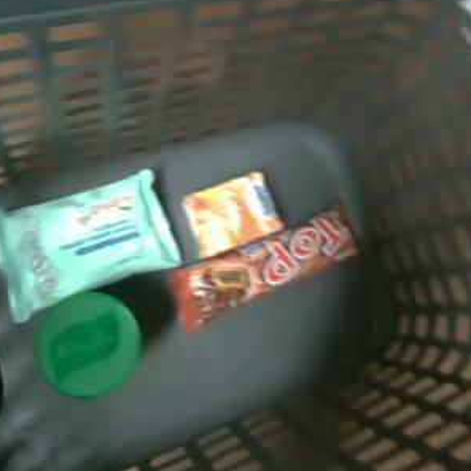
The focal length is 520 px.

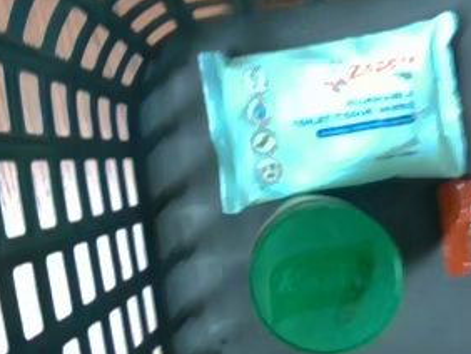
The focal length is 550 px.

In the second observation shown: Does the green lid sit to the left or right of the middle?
Right.
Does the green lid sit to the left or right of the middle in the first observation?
Left.
